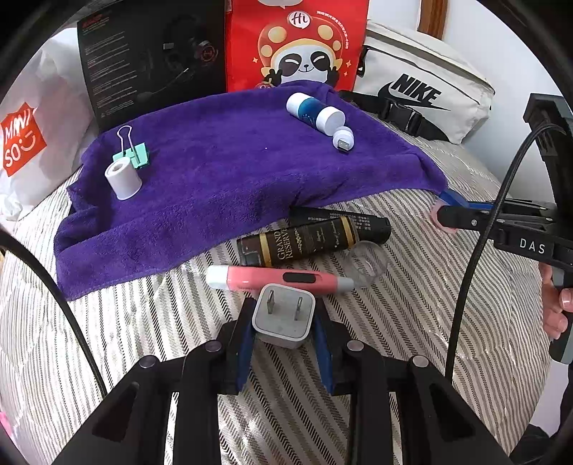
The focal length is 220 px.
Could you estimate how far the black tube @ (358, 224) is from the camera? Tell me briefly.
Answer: The black tube @ (358, 224) sits about 15.3 cm away.
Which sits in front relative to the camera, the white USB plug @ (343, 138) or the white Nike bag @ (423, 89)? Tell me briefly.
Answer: The white USB plug, by the look of it.
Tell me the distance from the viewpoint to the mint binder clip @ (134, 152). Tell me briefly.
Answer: Approximately 17.9 cm.
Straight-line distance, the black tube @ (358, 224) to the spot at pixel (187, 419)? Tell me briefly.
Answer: About 15.1 cm.
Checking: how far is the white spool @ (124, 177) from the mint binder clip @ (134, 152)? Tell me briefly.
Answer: Around 5.3 cm, point to point.
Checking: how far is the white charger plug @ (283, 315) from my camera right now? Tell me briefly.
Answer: Estimated at 9.8 cm.
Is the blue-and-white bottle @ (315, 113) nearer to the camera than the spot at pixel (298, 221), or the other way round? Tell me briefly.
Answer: The spot at pixel (298, 221), I think.
